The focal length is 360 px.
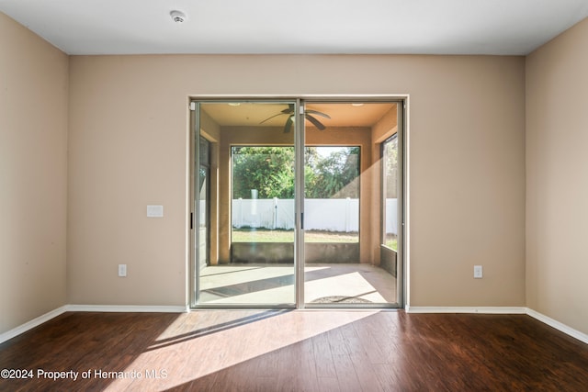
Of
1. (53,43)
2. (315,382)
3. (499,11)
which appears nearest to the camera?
(315,382)

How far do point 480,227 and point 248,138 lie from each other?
2.60 m

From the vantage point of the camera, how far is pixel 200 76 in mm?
3756

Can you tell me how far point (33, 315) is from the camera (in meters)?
3.30

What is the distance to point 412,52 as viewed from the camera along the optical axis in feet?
12.1

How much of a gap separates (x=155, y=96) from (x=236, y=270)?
202cm

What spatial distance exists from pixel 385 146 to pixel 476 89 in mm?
1089

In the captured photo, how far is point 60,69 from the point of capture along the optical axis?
363 centimetres

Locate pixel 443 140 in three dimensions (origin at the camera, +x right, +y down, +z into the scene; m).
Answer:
(1.55, -0.57, 3.73)

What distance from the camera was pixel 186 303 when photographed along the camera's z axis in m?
3.71

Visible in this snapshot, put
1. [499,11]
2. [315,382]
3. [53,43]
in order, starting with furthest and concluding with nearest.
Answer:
[53,43]
[499,11]
[315,382]

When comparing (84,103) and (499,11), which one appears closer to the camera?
(499,11)

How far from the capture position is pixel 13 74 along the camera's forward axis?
10.1 ft

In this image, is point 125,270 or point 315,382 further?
point 125,270

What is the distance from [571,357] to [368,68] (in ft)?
10.00

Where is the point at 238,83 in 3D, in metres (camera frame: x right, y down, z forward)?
(-0.58, -1.18, 3.75)

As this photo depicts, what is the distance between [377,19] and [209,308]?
321 cm

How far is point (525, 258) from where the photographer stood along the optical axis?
371 cm

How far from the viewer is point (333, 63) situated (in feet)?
12.3

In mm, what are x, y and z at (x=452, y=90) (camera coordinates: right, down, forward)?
(1649, -1099, 3734)

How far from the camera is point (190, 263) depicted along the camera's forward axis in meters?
3.82

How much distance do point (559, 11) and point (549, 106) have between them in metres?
0.88

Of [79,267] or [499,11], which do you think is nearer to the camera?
[499,11]
